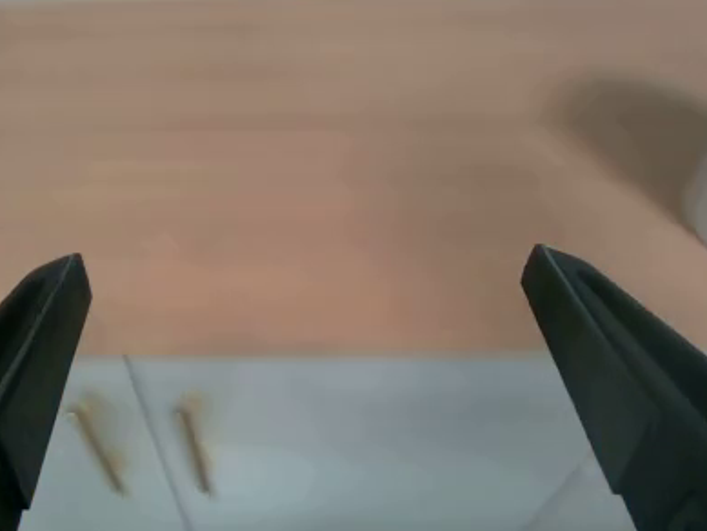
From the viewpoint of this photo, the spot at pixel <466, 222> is 483 millimeters away.
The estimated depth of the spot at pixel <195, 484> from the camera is 589 millimeters.
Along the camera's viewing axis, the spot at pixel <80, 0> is 749 millimeters out.
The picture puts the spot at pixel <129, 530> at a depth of 711 millimeters.
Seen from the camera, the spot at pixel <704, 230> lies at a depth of 480 millimeters.
